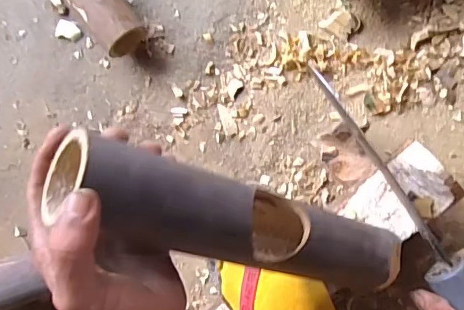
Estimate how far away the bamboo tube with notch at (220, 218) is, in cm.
32.8
